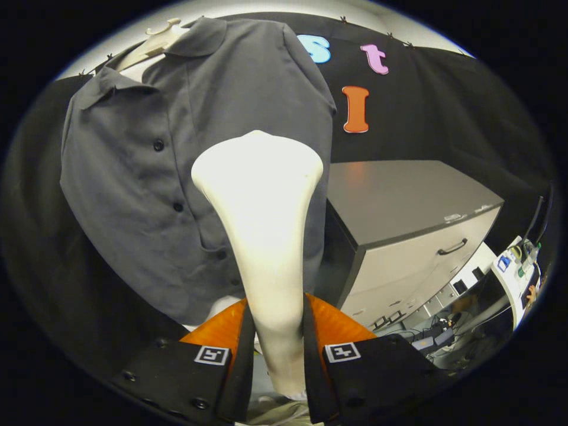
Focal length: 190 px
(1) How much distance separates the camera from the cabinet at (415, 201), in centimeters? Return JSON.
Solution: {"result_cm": 32.5}
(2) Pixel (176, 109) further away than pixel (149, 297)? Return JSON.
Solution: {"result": false}
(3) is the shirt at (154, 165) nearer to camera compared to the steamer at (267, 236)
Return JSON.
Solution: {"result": false}
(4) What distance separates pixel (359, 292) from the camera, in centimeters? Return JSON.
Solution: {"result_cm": 33.7}
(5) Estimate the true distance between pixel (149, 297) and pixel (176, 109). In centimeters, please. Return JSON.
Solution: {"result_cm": 41.9}
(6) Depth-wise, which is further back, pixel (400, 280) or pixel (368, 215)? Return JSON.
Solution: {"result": "pixel (400, 280)"}
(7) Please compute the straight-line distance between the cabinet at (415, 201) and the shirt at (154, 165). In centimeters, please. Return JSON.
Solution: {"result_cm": 45.4}
